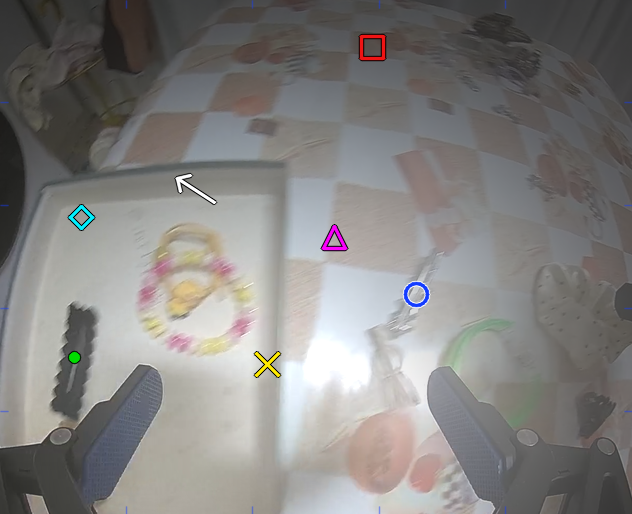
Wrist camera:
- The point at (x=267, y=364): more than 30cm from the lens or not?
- No
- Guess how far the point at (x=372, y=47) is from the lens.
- Approximately 33.0cm
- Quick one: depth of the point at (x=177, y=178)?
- Approximately 21.1cm
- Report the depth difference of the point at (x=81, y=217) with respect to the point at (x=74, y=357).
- Approximately 5.1cm
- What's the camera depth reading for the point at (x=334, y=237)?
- Approximately 22.2cm
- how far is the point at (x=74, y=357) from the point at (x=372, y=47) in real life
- Approximately 43.3cm
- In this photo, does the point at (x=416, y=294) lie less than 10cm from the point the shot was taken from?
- No
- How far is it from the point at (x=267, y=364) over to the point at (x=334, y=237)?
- Approximately 9.6cm
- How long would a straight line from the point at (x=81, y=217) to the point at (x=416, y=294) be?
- Approximately 27.2cm
